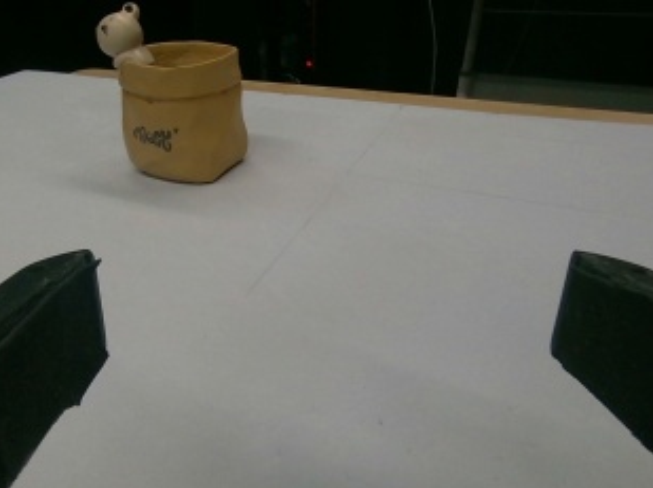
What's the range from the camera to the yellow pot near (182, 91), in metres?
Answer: About 0.271m.
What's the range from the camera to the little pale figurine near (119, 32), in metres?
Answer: That's 0.270m.
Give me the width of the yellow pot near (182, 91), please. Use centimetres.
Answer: About 7.5cm across.
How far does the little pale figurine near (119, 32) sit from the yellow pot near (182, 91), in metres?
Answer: About 0.052m, straight-line.
